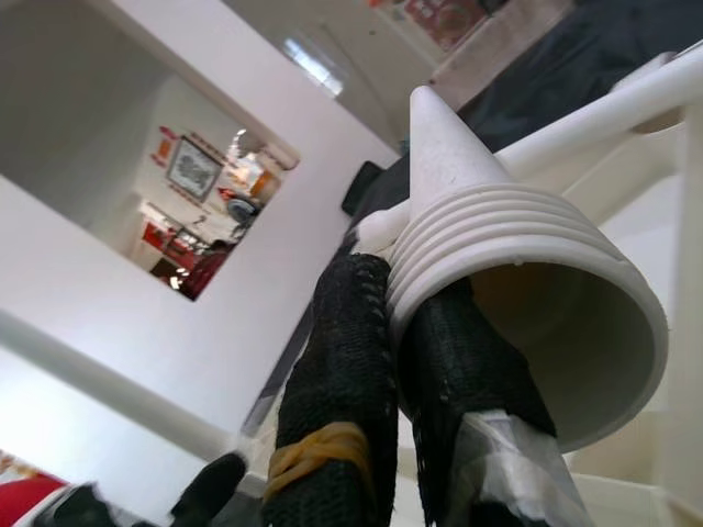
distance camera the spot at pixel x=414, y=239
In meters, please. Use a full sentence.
From the viewpoint of this photo, the spot at pixel x=414, y=239 is 0.083 meters away.

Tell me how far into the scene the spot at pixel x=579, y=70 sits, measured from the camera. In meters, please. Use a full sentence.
In camera coordinates, the spot at pixel x=579, y=70 has a depth of 0.510 meters.

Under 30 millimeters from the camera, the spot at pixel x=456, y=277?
No.

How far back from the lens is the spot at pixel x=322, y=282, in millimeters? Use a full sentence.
The spot at pixel x=322, y=282 sits 80 millimeters from the camera.

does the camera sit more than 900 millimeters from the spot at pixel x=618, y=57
No.

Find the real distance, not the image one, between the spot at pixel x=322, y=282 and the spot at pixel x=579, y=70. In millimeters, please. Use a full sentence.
The distance separating the spot at pixel x=322, y=282 and the spot at pixel x=579, y=70 is roughly 556 millimeters.

